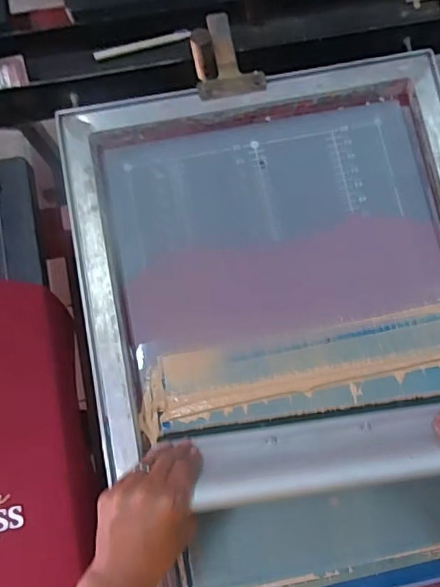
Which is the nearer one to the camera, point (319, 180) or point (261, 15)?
point (319, 180)

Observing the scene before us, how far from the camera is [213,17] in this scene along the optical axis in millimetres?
659

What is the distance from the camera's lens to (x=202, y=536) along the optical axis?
0.470 metres

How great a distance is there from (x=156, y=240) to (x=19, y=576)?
40.4cm

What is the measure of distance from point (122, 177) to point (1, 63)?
193 millimetres

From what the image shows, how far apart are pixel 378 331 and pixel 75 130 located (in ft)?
1.416

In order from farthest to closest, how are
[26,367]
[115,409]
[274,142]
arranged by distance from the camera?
1. [274,142]
2. [26,367]
3. [115,409]

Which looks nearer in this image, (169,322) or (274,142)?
(169,322)

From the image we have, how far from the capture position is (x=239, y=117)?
65.5 centimetres

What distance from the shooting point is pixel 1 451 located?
0.545 m

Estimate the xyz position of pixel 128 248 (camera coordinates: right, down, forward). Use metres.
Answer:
(-0.099, -0.039, 0.622)

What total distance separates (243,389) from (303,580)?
0.221m

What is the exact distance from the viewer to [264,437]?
45.9cm

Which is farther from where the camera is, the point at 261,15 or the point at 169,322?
the point at 261,15

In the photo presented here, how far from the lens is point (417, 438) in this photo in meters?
0.396

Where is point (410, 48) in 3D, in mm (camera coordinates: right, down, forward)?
(250, -296, 649)

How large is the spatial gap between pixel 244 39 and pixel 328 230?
251 mm

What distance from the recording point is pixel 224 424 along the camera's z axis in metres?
0.509

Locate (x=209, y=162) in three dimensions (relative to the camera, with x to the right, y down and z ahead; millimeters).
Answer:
(-2, -146, 647)

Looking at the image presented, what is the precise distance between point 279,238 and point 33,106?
0.346 m

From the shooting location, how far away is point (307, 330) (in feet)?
1.777

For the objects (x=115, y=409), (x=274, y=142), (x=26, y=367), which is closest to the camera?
(x=115, y=409)

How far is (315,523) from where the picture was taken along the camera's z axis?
44.9 centimetres
